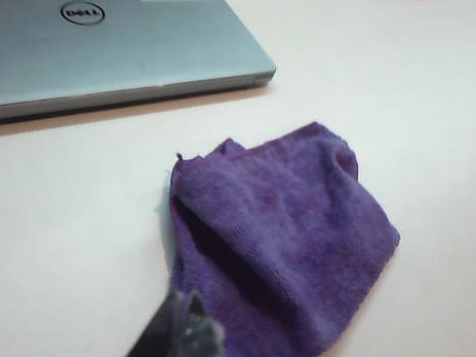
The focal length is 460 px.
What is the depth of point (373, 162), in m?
0.423
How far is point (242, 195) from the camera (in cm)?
30.3
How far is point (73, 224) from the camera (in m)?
0.309
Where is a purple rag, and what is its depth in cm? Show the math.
Position in the image: (285, 242)
Edges: (221, 145), (331, 344)
Span in pixels = sqrt((331 - 221)^2 + (344 - 145)^2) = 227 px
Actual span ≈ 16.3 cm
Distance from the camera = focal length * actual span / span in pixels = 460 * 16.3 / 227 = 33.0 cm
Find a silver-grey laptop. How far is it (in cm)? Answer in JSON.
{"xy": [5, 36], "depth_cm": 39.5}
